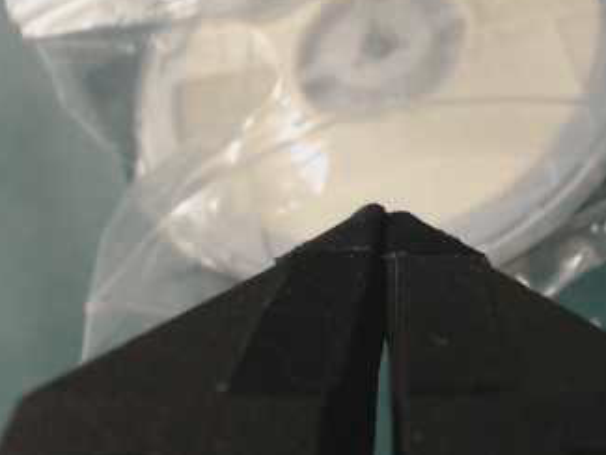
In this image, the depth of the spot at [524, 34] is roughly 37.1cm.
In this image, the depth of the spot at [440, 194] is roughly 36.0cm.
In this image, the depth of the spot at [549, 263] is roughly 33.8cm.
In this image, the depth of the spot at [6, 110] is roughly 45.0cm.
